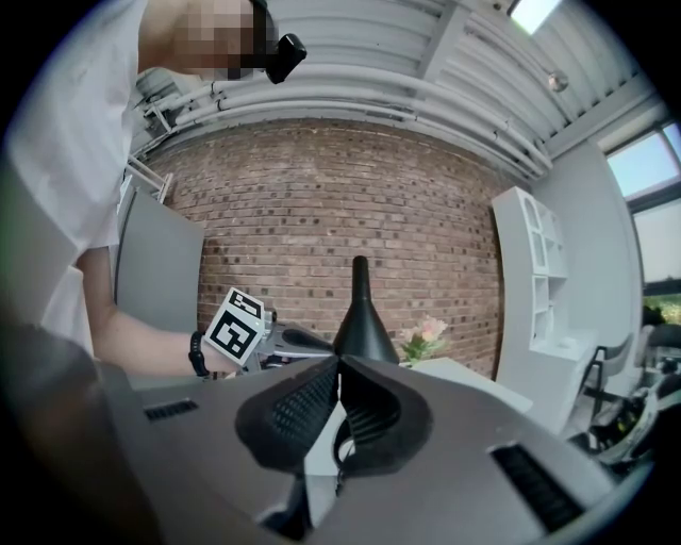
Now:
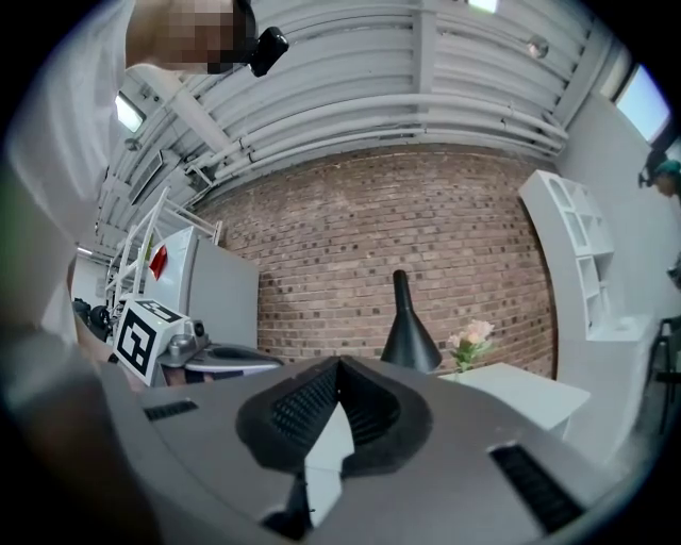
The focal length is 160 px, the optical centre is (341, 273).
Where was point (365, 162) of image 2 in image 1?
[345, 133]
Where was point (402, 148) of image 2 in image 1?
[387, 129]
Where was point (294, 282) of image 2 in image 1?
[242, 252]
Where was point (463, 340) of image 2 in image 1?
[416, 335]
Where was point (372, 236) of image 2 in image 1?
[337, 213]
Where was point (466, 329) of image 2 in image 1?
[420, 325]
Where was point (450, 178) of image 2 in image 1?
[428, 171]
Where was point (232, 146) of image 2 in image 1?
[202, 89]
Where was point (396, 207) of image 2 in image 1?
[367, 187]
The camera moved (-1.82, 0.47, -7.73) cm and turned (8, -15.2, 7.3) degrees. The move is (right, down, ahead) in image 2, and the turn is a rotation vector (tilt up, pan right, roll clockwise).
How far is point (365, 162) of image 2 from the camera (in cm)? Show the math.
In image 1: (345, 133)
Lens distortion: too large to triangulate
Depth by eye ≈ 119.8 cm
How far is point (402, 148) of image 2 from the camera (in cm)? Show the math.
In image 1: (387, 129)
Lens distortion: too large to triangulate
Depth by eye ≈ 117.5 cm
